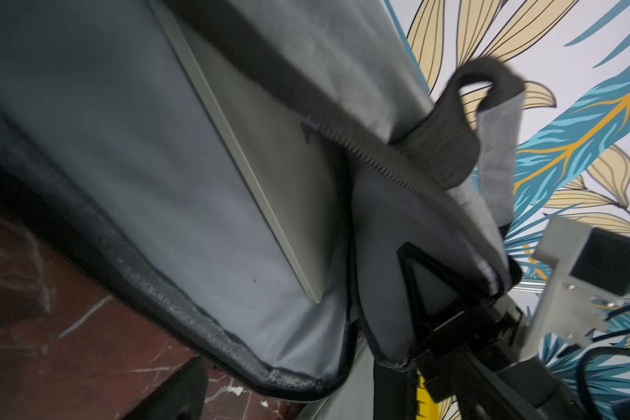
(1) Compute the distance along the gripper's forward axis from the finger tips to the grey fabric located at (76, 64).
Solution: 2.1 inches more.
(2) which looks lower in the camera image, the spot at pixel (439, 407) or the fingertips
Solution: The spot at pixel (439, 407) is lower in the camera image.
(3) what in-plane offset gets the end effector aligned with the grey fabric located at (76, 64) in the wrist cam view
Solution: Slide 4.0 inches left and 3.8 inches up.
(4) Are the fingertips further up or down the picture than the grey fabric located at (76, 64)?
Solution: The fingertips are further down in the picture.
